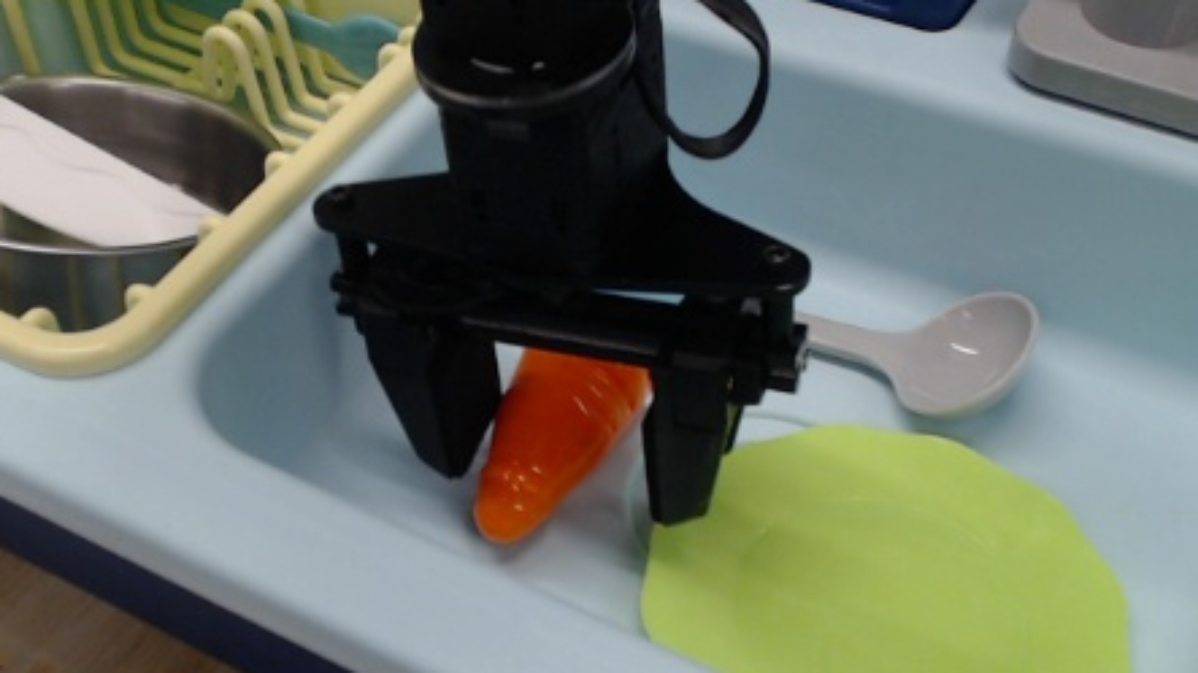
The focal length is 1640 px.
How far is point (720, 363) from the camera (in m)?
0.311
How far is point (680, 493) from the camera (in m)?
0.341
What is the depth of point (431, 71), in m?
0.286
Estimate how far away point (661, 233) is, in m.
0.317
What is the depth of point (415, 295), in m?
0.340
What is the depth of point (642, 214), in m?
0.322
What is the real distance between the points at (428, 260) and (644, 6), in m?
0.071
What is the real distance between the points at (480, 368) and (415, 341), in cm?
3.6
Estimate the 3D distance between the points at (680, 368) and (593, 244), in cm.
3.0
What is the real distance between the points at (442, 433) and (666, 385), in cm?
6.0
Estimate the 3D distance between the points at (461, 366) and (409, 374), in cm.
1.8
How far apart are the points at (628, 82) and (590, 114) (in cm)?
2.1
